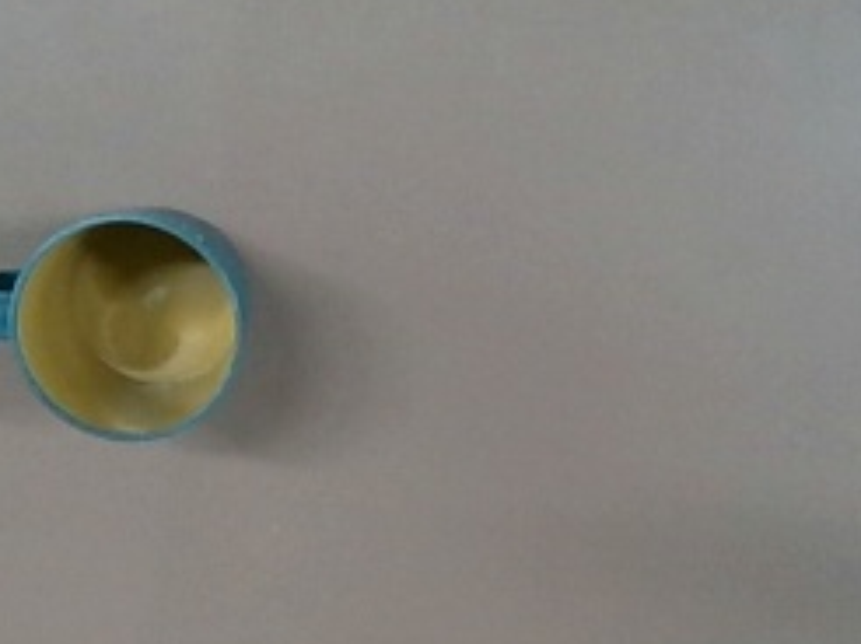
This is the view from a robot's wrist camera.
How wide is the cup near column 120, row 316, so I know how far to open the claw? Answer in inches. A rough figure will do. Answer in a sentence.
The cup near column 120, row 316 measures 4 inches across.
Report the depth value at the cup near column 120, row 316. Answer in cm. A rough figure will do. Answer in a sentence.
Relative to the camera, the cup near column 120, row 316 sits at a depth of 57 centimetres.
